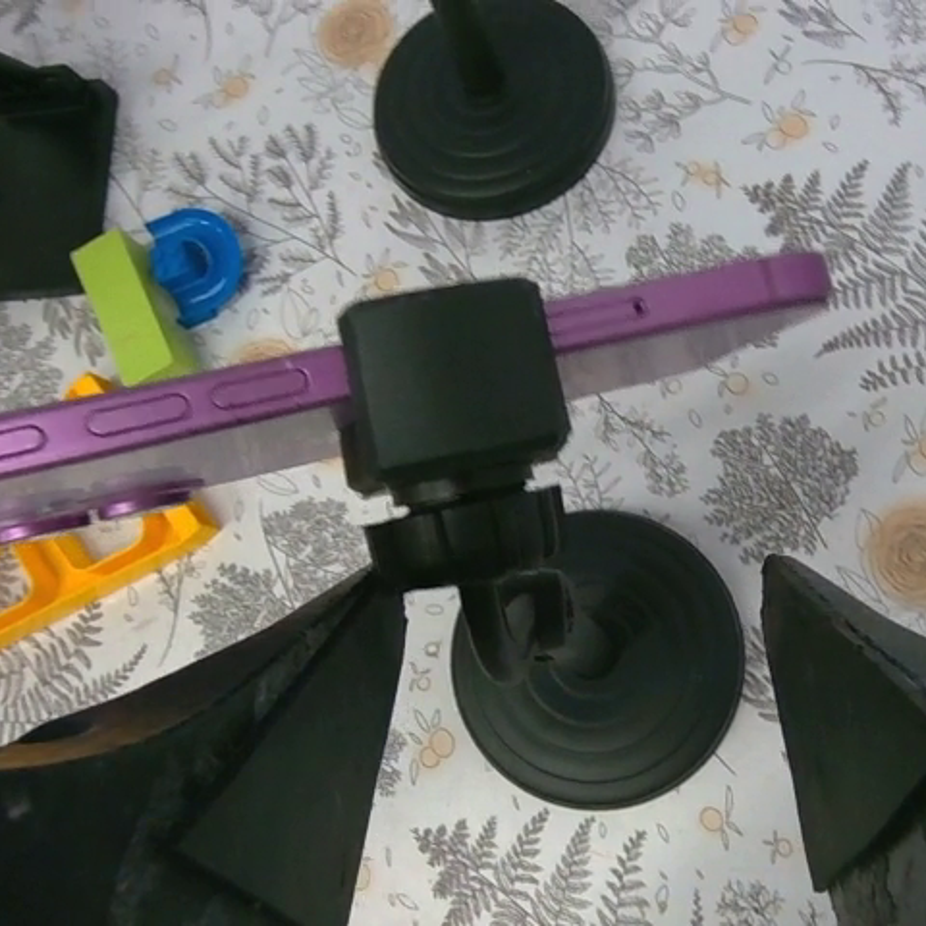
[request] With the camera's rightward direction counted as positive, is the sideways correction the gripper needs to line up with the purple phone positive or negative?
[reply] negative
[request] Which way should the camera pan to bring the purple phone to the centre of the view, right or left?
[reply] left
